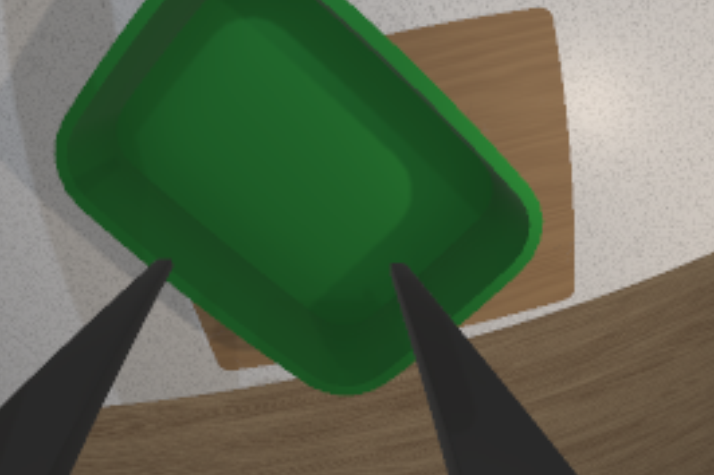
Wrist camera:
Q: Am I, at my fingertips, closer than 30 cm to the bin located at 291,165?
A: Yes
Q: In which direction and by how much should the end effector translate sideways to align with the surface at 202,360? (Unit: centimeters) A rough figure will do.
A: Left by 8 cm
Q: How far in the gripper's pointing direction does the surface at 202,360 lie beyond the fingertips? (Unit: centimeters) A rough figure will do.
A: About 15 cm
